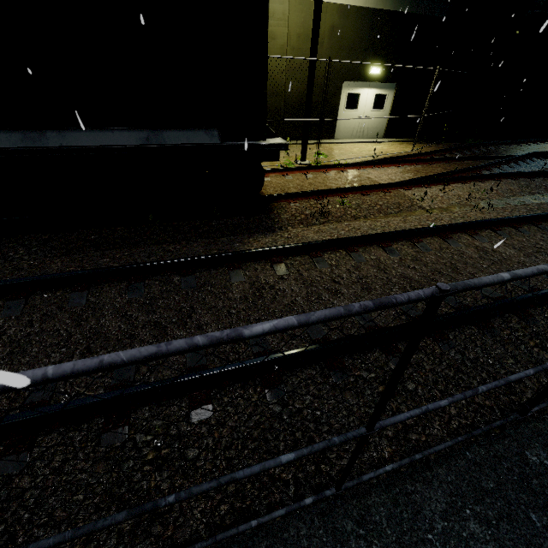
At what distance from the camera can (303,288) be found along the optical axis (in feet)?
13.5

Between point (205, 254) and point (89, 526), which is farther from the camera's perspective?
point (205, 254)

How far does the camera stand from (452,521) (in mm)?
2121

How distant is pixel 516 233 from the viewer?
5.89 meters

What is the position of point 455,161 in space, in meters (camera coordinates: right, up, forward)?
(7.14, 4.42, 10.76)

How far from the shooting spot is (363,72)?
12.7 metres

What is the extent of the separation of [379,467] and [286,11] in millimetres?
13943

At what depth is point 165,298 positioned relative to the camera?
380cm

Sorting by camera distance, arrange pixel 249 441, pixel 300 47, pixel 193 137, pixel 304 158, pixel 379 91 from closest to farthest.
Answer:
pixel 249 441 → pixel 193 137 → pixel 304 158 → pixel 300 47 → pixel 379 91

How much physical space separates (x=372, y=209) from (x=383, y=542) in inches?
246

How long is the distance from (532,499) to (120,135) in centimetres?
680

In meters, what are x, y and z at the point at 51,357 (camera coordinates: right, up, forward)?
(-2.41, -0.90, 2.97)

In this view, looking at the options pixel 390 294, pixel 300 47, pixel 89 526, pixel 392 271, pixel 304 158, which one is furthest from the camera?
pixel 300 47

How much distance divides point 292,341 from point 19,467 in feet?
8.45

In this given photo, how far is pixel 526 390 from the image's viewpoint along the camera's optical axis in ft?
9.70

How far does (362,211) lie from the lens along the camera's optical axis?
6715 millimetres

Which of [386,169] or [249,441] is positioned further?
[386,169]

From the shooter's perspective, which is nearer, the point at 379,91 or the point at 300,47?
the point at 300,47

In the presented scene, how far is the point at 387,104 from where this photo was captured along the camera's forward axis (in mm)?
14023

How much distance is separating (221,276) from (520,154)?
595 inches

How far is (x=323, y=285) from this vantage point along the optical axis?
13.7ft

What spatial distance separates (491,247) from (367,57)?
11652mm

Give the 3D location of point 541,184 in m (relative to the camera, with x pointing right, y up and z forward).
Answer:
(8.81, 2.95, 9.02)
